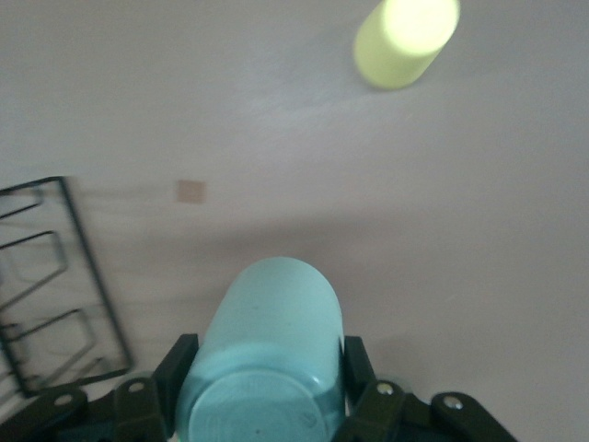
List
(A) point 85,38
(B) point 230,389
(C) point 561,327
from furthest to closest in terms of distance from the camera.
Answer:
(C) point 561,327 → (A) point 85,38 → (B) point 230,389

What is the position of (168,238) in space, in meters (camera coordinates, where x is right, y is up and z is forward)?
(-0.137, -0.017, 0.379)

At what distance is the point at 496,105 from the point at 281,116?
217 millimetres

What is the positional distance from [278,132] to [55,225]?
257 mm

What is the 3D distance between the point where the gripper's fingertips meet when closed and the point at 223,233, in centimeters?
23.0

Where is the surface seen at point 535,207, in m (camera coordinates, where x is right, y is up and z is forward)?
(0.251, 0.016, 0.372)

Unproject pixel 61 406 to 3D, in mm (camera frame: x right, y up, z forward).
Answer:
(-67, -53, 101)

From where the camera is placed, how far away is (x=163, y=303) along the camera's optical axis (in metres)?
0.392

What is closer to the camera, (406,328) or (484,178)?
(484,178)

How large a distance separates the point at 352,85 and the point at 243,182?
5.77 inches

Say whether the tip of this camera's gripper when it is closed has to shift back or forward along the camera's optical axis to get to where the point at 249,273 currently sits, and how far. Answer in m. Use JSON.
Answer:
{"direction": "forward", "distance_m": 0.022}

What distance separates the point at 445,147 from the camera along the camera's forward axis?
36.3 centimetres

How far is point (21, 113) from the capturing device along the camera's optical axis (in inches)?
14.10

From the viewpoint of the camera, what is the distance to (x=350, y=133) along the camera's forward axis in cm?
36.1

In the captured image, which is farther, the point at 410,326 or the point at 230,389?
the point at 410,326

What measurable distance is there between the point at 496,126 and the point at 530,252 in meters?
0.141

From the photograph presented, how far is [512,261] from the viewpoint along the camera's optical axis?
0.382m

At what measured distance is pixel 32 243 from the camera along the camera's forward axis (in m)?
0.380

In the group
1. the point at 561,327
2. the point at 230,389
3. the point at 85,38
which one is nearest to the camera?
the point at 230,389

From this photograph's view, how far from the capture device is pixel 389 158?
0.365 m

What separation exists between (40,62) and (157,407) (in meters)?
0.389

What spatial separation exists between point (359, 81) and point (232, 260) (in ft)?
0.739

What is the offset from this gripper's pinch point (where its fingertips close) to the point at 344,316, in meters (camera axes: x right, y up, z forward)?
(0.064, -0.044, 0.230)

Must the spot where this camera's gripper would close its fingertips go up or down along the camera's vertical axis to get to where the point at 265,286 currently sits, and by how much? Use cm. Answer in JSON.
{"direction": "up", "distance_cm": 3.0}

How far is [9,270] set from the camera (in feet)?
1.263

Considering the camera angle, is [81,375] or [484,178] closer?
[484,178]

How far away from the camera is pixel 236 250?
382 mm
